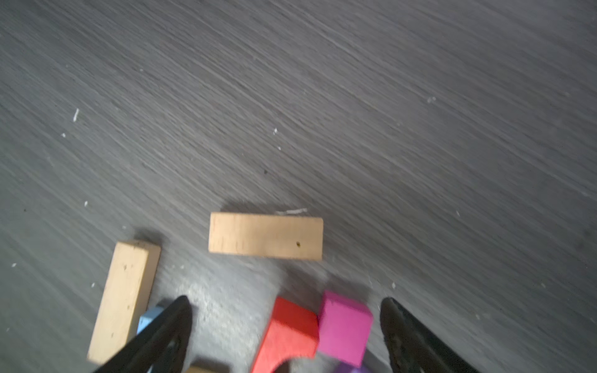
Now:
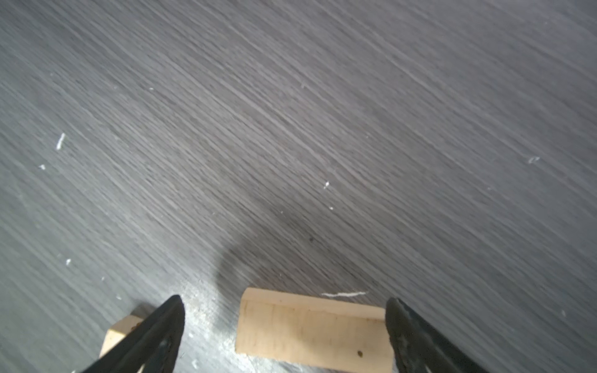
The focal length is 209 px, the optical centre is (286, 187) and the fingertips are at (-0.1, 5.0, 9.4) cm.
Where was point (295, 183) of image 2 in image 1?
[252, 132]
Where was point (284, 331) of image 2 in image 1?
[242, 234]
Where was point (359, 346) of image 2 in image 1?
[297, 238]
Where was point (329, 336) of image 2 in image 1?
[275, 233]
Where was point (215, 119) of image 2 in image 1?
[190, 89]
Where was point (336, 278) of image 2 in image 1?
[285, 200]
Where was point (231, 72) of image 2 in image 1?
[201, 53]
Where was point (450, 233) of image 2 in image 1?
[370, 160]
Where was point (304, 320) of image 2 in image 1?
[257, 224]
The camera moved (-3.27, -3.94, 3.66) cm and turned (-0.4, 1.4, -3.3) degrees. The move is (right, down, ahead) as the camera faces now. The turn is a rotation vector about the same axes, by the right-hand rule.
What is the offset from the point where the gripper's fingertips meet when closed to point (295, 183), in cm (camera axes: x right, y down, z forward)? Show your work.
In image 1: (252, 132)
Lens distortion: small, but non-square pixels can throw off triangulation
Estimated depth ≈ 11.9 cm
Right of the camera = (x - centre x) * depth / focal length = (295 - 286) * 11.9 / 209 = 0.5 cm
Down from the camera = (y - centre y) * depth / focal length = (183 - 187) * 11.9 / 209 = -0.2 cm
From the fingertips = (right, down, depth) - fingertips = (0.5, -0.2, 11.9) - (-0.1, 5.0, 9.4) = (0.6, -5.2, 2.5) cm
Would closing now pinch that exact spot? no
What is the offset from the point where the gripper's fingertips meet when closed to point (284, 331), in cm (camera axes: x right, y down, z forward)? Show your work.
In image 1: (242, 234)
Lens distortion: small
Corrected for the turn = (242, 234) rotated by (0.4, -1.4, 3.3) degrees = (234, 230)
Disparity in y = 230 - 331 = -101 px
Pixels from centre = 230 - 187 = 43 px
Depth = (focal length * move down - pixels from centre * move ahead) / disparity = (209 * (-3.94) - 43 * 3.66) / (-101) = (-823.46 - 157.38) / (-101) = -980.84 / (-101) = 9.7 cm
Right of the camera ≈ -0.1 cm
Down from the camera ≈ 6.3 cm
From the fingertips = (right, down, depth) - fingertips = (-0.1, 6.3, 9.7) - (-0.1, 5.0, 9.4) = (0.0, 1.3, 0.3) cm
Would closing now pinch that exact spot? maybe
